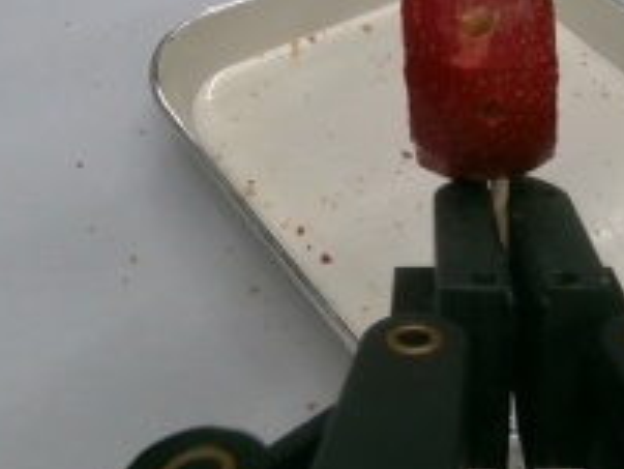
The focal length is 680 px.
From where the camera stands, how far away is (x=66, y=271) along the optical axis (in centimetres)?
17.4

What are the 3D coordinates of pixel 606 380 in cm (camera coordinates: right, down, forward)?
(2.9, 1.5, 6.4)

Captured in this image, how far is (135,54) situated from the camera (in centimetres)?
21.8

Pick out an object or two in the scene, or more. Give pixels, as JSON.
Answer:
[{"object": "stick", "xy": [501, 212]}]

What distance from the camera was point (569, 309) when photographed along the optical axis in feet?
0.24

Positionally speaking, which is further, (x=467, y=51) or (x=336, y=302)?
(x=336, y=302)

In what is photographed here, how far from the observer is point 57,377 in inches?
6.27

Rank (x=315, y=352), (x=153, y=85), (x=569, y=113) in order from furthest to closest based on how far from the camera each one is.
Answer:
(x=569, y=113)
(x=153, y=85)
(x=315, y=352)

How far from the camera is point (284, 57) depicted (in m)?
0.21

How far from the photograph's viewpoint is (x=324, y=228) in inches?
7.03

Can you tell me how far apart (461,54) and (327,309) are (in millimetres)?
79

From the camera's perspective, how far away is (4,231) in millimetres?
180

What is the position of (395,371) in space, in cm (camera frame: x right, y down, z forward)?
(0.8, 1.3, 6.7)

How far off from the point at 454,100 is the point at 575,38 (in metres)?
0.17

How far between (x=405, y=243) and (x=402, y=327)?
0.341 ft

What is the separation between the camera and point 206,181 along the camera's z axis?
0.623ft

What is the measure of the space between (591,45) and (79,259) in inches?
6.97

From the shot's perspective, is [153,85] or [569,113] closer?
[153,85]
